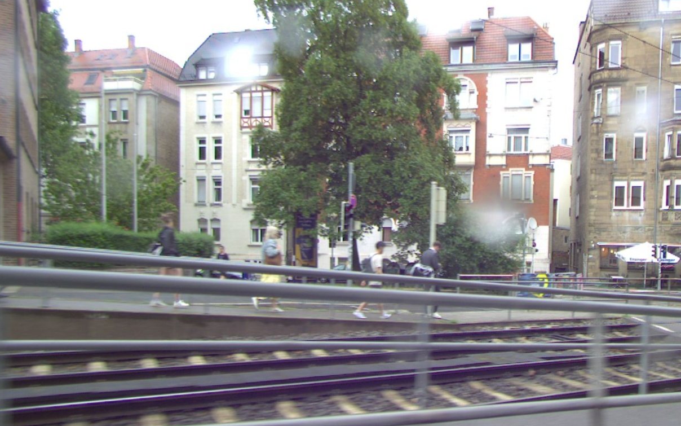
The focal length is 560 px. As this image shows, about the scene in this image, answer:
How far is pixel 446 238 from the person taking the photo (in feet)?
77.8

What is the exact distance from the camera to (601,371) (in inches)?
305

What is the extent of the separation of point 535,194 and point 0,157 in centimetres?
3450

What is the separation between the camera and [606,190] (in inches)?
1594

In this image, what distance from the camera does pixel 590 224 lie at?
40.7m

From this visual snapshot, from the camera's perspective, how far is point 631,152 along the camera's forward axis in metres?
40.4

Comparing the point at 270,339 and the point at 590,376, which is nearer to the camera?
the point at 590,376

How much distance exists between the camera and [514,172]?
42808 millimetres

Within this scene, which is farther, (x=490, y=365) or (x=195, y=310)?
(x=195, y=310)

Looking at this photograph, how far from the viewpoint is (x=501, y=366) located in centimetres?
753

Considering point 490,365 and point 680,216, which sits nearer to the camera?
point 490,365

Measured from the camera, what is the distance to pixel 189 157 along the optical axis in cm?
5155

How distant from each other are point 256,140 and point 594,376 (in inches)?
798

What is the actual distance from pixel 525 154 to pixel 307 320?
118 feet

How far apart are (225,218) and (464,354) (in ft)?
143

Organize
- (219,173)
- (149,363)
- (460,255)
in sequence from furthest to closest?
(219,173), (460,255), (149,363)

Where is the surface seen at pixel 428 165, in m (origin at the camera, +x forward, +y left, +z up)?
(22.81, -3.64, 1.88)

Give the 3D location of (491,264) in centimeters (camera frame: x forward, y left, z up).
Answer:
(2323, -648, -213)

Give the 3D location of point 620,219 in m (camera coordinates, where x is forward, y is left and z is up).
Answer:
(40.10, -21.14, -0.38)

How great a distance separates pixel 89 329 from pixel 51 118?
37.6 metres

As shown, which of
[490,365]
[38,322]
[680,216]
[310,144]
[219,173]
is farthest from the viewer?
[219,173]

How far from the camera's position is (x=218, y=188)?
5043 cm

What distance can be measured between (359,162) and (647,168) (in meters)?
27.9
